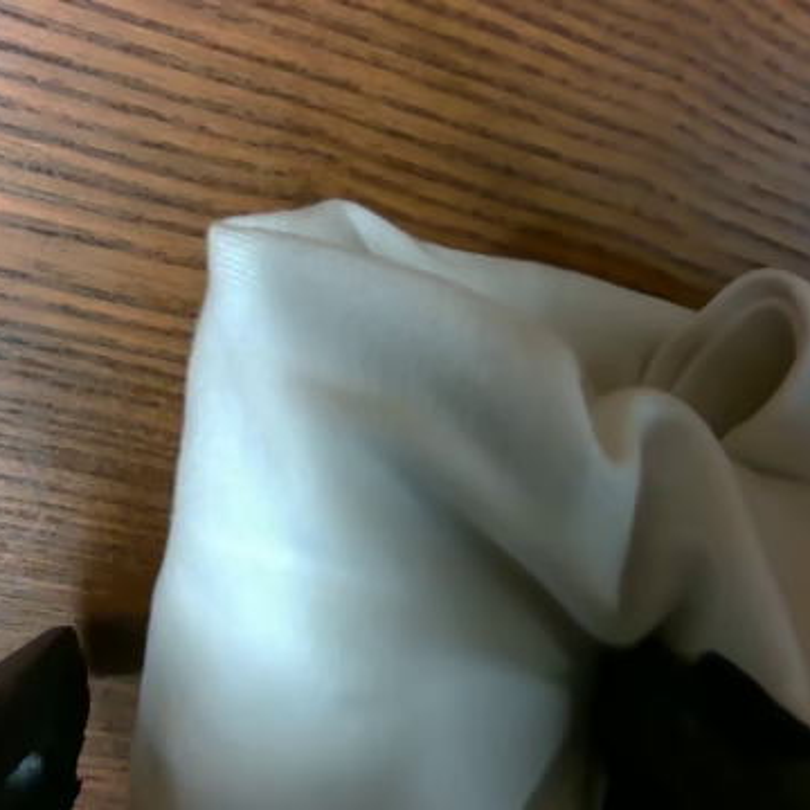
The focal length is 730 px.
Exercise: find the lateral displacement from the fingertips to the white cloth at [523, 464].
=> Something like 19 millimeters right.
